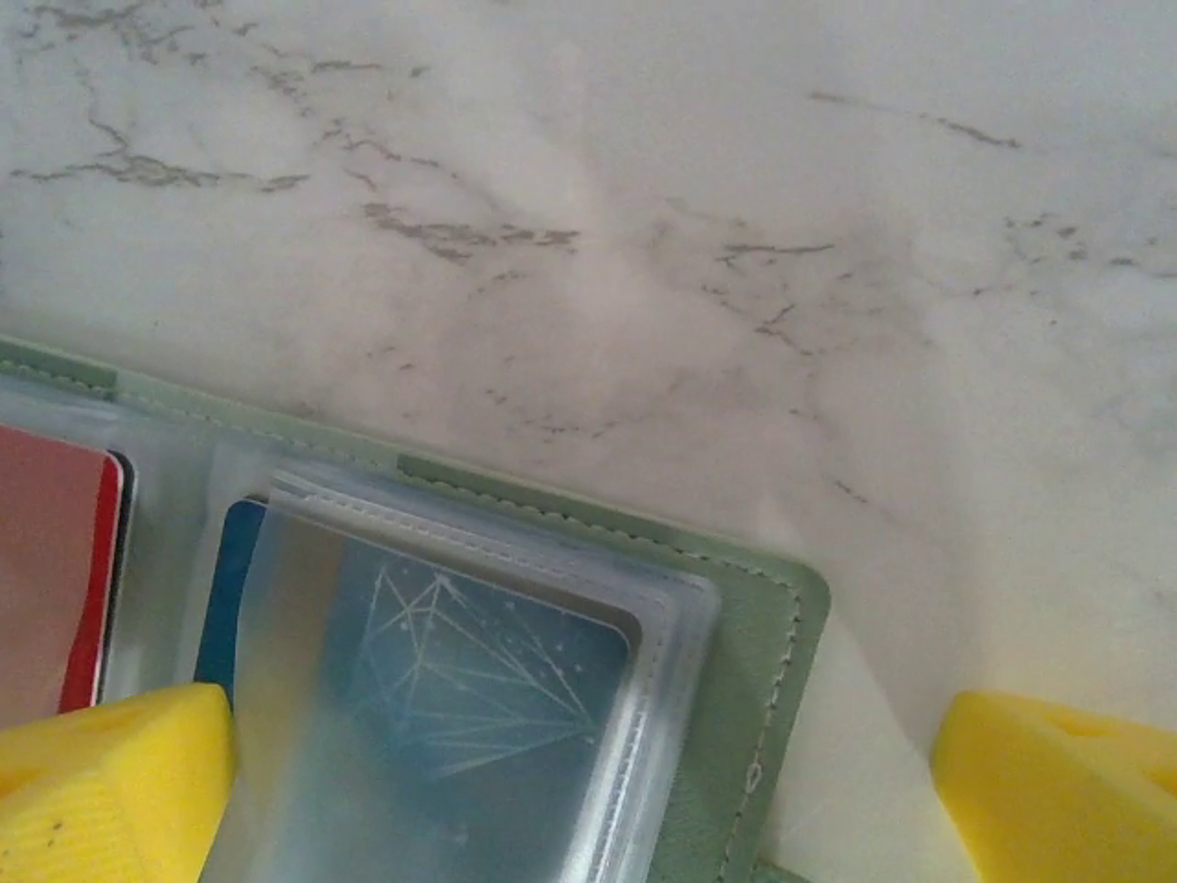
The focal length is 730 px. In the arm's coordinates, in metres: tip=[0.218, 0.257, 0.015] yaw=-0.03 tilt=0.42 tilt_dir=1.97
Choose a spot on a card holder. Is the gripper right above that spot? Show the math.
Card holder: at (745, 666)
Going straight down, the gripper lands at: (592, 727)
Gap right in the picture ≈ 0.020 m
Gap up in the picture ≈ 0.008 m
Picture right, in the arm's axes = (cos(yaw), sin(yaw)) = (cos(-0.03), sin(-0.03)) = (1.000, -0.030)
Picture up, in the arm's axes = (-sin(yaw), cos(yaw)) = (0.030, 1.000)
Move = gap right · picture right + gap up · picture up = 0.020 · (1.000, -0.030) + 0.008 · (0.030, 1.000) = (0.020, 0.007) m
Goal = tip + move = (0.218, 0.257) + (0.020, 0.007) = (0.238, 0.264) m
Distance to move = √(0.020² + 0.007²) = 0.021 m
Lined up (within 0.02 m)? 0.021 ≥ 0.02, so no
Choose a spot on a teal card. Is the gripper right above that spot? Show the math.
Teal card: at (442, 688)
Going straight down, the gripper lands at: (592, 727)
Gap right in the picture ≈ -0.017 m
Gap up in the picture ≈ 0.006 m
Picture right, in the arm's axes = (cos(yaw), sin(yaw)) = (cos(-0.03), sin(-0.03)) = (1.000, -0.030)
Picture up, in the arm's axes = (-sin(yaw), cos(yaw)) = (0.030, 1.000)
Move = gap right · picture right + gap up · picture up = -0.017 · (1.000, -0.030) + 0.006 · (0.030, 1.000) = (-0.017, 0.007) m
Goal = tip + move = (0.218, 0.257) + (-0.017, 0.007) = (0.201, 0.264) m
Distance to move = √((-0.017)² + 0.007²) = 0.018 m
Lined up (within 0.02 m)? 0.018 < 0.02, so yes
